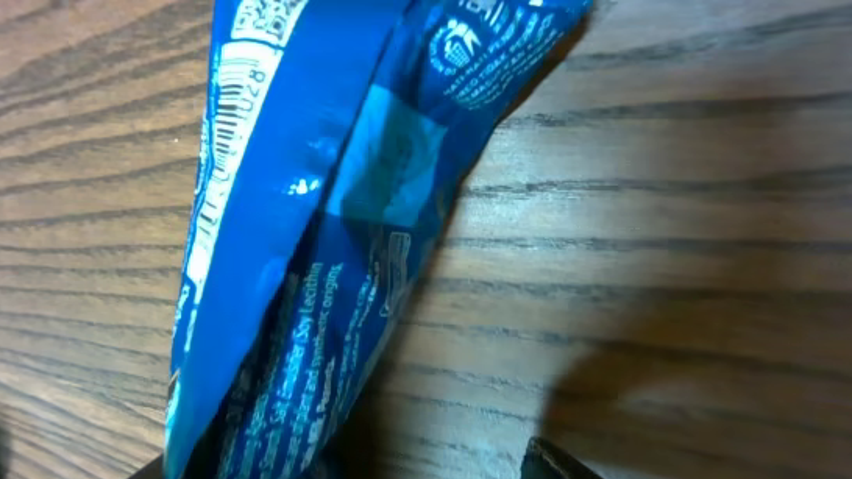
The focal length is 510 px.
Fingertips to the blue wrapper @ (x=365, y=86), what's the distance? 0.067 m
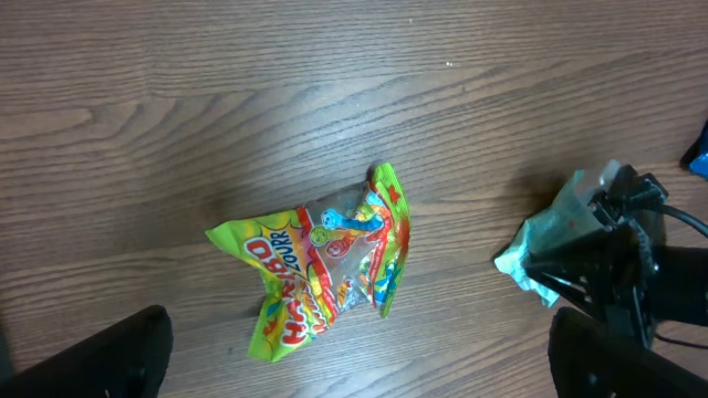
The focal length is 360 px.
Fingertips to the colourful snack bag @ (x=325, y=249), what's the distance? 0.193 m
